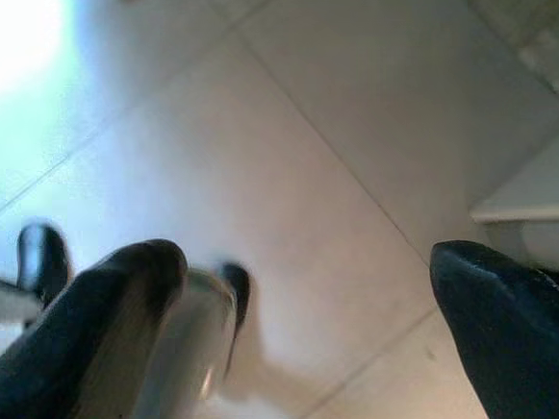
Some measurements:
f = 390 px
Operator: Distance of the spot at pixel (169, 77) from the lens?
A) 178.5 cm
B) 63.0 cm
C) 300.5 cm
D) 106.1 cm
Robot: B)
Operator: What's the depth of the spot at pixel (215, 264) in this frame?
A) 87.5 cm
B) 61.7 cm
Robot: B)
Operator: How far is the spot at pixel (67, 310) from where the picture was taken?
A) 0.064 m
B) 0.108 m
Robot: A)
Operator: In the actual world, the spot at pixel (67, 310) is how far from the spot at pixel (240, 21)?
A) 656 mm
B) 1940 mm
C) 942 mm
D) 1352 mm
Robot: A)
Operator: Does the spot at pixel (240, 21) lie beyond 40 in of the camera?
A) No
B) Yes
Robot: A)
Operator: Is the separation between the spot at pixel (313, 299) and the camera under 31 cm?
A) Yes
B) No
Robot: B)
